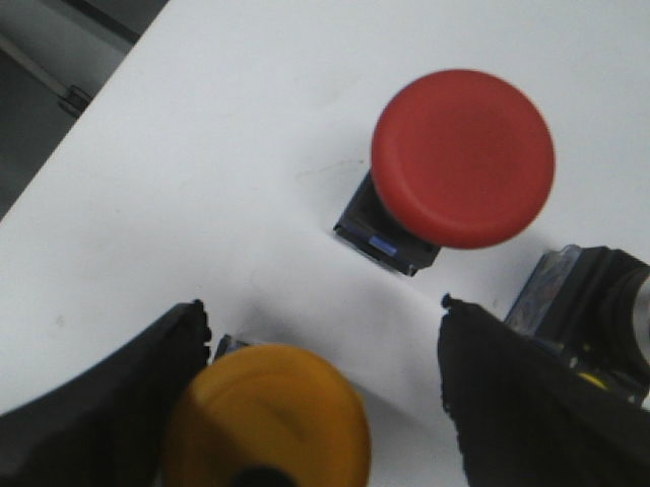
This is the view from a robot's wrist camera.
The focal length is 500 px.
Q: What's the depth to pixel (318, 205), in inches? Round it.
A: That's 7 inches.
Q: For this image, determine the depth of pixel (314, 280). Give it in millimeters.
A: It's roughly 170 millimeters from the lens.
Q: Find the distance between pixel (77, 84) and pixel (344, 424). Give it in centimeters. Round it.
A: Approximately 98 centimeters.
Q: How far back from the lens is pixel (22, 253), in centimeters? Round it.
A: Approximately 16 centimeters.
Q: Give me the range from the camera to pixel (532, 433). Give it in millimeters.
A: Roughly 81 millimeters from the viewpoint.
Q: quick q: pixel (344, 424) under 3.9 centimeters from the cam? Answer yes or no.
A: no
